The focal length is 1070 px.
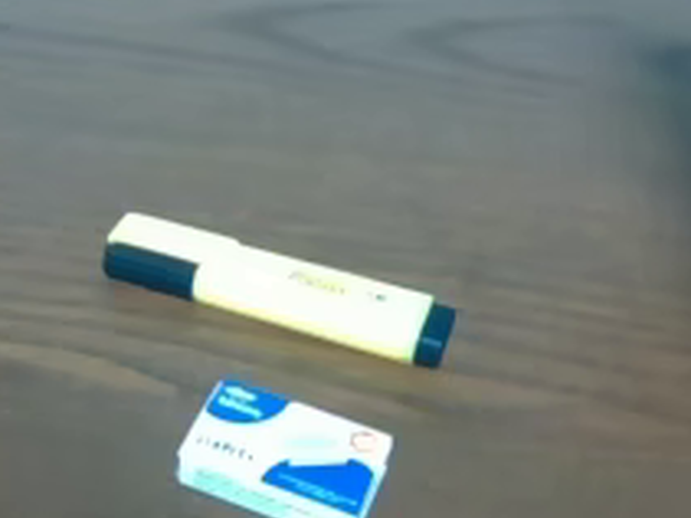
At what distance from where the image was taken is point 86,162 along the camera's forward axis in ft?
1.36

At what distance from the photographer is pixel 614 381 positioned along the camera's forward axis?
34.7cm

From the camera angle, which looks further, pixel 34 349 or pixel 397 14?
pixel 397 14

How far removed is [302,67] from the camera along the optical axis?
1.617 ft

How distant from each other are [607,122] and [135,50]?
21.0 centimetres

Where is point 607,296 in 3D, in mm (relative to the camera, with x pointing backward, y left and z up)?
(-382, -89, -14)

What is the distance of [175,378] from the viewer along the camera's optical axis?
32.4 centimetres

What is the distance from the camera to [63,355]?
0.33 m

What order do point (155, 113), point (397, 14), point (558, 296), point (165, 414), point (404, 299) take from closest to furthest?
point (165, 414) → point (404, 299) → point (558, 296) → point (155, 113) → point (397, 14)

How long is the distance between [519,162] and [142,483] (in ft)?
0.74

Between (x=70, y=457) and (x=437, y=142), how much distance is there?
0.22 meters

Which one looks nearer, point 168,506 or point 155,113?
point 168,506

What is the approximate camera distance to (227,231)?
389 millimetres

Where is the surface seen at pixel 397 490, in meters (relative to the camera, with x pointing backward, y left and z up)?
(-0.300, -0.014, -0.066)

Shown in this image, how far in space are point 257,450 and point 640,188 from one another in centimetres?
22.3

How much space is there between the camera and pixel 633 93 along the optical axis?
50.4 cm

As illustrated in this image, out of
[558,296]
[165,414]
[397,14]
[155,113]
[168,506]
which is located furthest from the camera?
[397,14]

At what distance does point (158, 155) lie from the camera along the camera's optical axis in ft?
1.38

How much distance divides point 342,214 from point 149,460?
0.464ft

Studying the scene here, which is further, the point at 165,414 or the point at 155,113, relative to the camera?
the point at 155,113

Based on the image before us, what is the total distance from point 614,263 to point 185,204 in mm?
157

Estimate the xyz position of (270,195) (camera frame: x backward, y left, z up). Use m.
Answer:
(-0.409, 0.030, 0.023)

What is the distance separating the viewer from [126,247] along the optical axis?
350 mm
